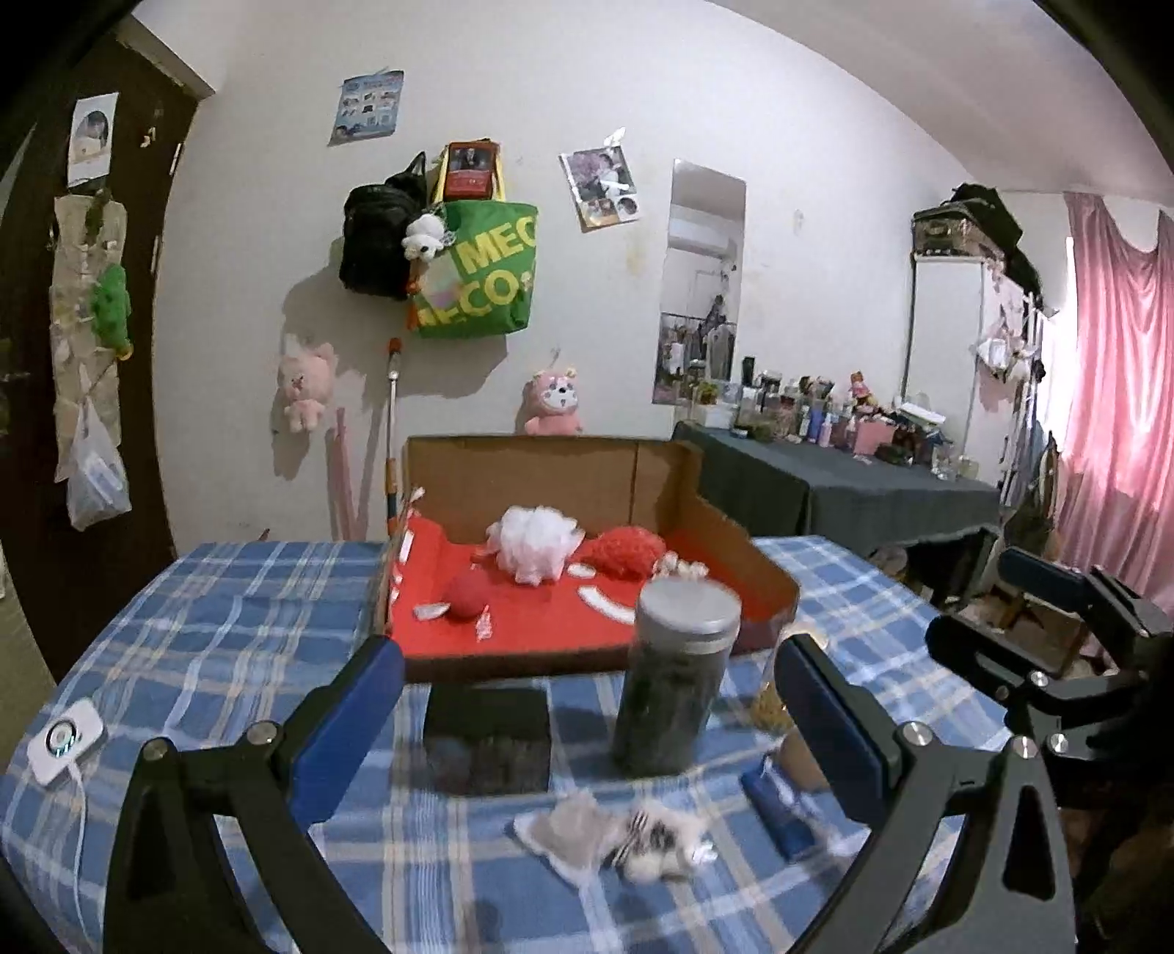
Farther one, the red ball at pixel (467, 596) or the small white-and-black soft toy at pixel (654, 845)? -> The red ball
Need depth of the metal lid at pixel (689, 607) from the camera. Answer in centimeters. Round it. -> 23cm
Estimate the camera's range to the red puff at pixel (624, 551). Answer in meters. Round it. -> 0.50m
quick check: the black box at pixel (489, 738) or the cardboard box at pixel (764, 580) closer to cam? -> The black box
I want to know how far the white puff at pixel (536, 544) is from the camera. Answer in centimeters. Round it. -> 46cm
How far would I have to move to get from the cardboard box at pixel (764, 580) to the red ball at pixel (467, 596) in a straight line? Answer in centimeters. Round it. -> 29cm
